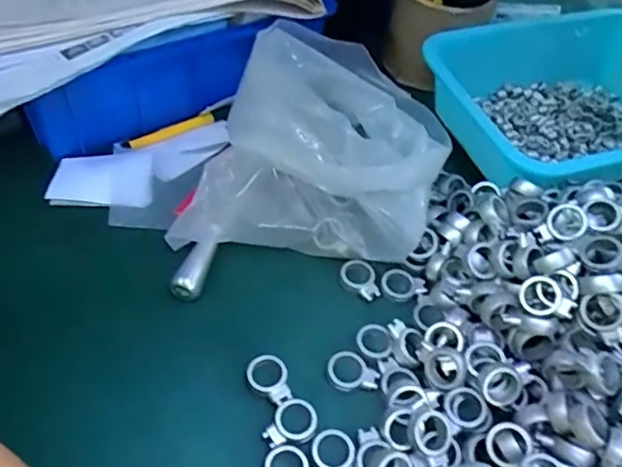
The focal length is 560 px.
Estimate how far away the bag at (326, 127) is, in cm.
42.0
